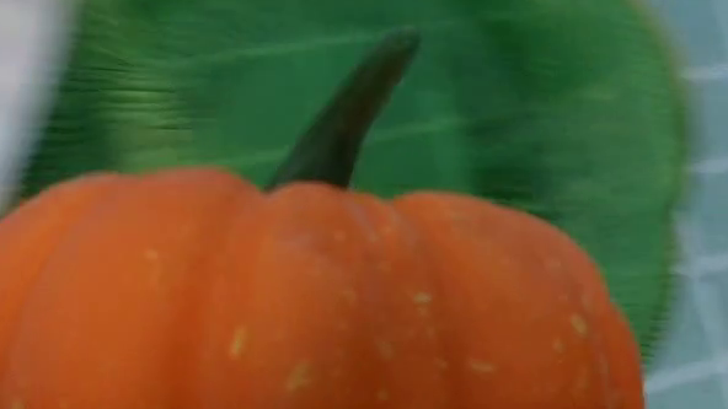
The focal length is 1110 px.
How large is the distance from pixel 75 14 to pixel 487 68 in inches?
6.35

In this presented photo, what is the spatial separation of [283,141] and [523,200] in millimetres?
95

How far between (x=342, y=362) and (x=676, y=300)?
37.6 cm

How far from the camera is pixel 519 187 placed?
0.426 meters

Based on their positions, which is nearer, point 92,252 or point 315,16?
point 92,252

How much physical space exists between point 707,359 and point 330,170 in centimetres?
34.1

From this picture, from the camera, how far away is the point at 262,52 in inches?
15.74

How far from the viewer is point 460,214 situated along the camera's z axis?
0.114 meters

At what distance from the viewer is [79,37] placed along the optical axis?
36.3 centimetres

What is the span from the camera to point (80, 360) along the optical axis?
9.2cm

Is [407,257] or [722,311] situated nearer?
[407,257]

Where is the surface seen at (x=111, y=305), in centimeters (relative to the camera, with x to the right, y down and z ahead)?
(-2.2, 0.9, 9.4)

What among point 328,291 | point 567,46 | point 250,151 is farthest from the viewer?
point 567,46

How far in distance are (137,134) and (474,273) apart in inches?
11.00

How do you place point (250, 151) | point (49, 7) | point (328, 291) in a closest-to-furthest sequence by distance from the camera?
point (328, 291), point (49, 7), point (250, 151)

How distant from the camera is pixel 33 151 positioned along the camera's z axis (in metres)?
0.348

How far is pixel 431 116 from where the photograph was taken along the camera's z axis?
1.385ft

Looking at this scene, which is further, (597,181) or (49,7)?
(597,181)

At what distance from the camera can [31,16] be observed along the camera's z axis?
0.291m

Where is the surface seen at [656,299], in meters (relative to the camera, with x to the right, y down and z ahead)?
(0.104, 0.034, 0.408)

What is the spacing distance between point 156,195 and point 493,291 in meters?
0.033

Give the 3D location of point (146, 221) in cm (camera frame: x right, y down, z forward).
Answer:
(-2.0, 0.2, 10.0)

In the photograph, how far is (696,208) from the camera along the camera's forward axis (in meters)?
0.461
